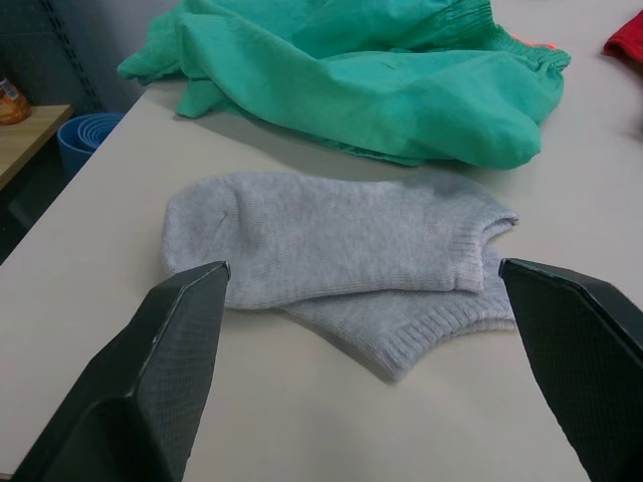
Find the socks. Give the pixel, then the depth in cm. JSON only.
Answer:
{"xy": [342, 255], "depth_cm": 18.8}

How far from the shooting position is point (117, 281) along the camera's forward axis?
20.0cm

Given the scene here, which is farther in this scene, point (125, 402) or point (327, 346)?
point (327, 346)

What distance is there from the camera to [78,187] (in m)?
0.266

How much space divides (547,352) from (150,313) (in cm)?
7.7

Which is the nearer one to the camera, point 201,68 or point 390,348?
point 390,348

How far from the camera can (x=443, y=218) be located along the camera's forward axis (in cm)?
20.8

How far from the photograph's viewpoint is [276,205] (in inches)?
8.17

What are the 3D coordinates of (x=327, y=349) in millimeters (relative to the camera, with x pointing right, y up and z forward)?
(2, -46, 166)

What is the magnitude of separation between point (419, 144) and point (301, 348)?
0.148 m

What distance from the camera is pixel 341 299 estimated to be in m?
0.180

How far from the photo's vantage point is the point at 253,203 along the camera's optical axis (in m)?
0.207

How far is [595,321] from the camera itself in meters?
0.065

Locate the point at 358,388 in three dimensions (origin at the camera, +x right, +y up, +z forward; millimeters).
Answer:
(14, -58, 154)

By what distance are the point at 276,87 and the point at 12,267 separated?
0.675 ft

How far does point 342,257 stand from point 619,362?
132 mm

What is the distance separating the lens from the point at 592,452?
67 millimetres

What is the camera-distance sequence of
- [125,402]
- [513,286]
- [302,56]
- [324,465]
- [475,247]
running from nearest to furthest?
[125,402] < [513,286] < [324,465] < [475,247] < [302,56]
